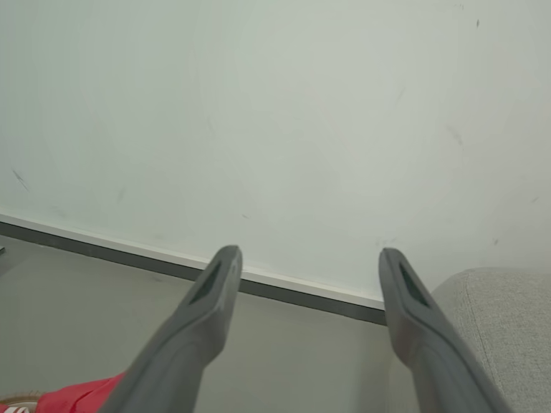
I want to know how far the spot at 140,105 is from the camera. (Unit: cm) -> 69.8 cm
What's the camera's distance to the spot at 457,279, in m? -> 0.409 m
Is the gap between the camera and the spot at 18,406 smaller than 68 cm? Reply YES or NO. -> YES
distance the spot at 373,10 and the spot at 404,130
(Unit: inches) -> 7.3 in
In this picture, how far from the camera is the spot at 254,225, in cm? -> 74.0 cm
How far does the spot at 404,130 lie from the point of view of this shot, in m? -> 0.577 m
